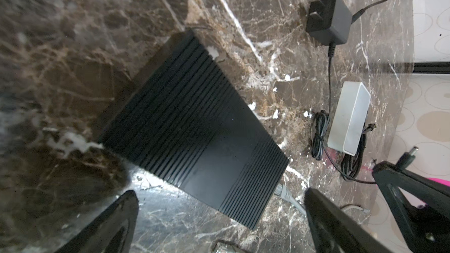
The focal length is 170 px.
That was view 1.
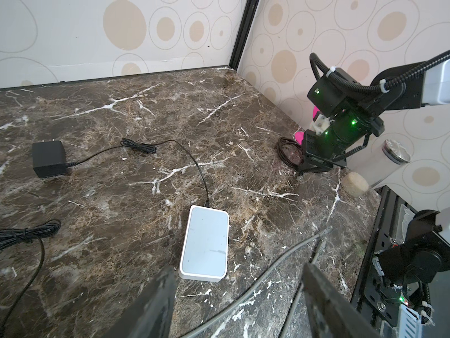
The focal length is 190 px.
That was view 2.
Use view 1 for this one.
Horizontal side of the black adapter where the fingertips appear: left
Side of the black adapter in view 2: left.
